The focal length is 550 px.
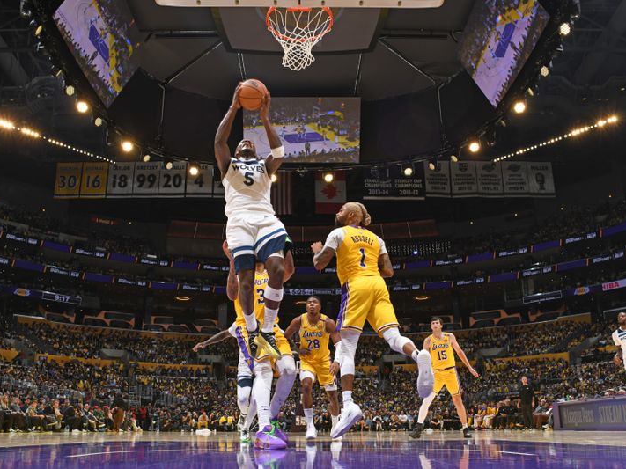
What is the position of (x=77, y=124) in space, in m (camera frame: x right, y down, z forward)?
(-13.66, -6.39, 31.46)

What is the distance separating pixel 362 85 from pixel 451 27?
3234 millimetres

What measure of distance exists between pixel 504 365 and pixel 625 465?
32323mm

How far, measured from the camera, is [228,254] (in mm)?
5301

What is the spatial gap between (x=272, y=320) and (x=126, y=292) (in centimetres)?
3796

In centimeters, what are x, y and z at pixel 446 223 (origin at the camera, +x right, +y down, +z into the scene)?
(1024, -81, 4218)

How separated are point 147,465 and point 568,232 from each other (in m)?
36.6

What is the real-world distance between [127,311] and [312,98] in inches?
1127

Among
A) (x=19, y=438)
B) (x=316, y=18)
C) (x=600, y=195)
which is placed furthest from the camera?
(x=600, y=195)

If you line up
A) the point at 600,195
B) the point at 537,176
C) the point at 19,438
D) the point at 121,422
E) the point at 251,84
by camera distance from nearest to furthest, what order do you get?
1. the point at 251,84
2. the point at 19,438
3. the point at 121,422
4. the point at 537,176
5. the point at 600,195

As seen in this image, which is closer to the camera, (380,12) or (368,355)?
(380,12)

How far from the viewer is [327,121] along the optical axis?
17.0 metres

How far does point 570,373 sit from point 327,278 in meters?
18.5

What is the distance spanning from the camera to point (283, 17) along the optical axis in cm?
1331

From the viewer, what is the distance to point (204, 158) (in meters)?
16.7

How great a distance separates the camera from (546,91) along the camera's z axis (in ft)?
92.3

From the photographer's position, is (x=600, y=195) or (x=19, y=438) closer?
(x=19, y=438)

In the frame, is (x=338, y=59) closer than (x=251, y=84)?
No

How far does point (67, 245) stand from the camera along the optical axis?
35.5 meters

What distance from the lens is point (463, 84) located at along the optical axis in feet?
53.1

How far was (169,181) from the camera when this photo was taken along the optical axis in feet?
95.9

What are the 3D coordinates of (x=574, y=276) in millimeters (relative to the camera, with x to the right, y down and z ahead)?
(17546, 2839, 37202)

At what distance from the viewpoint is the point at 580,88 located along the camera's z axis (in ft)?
90.2
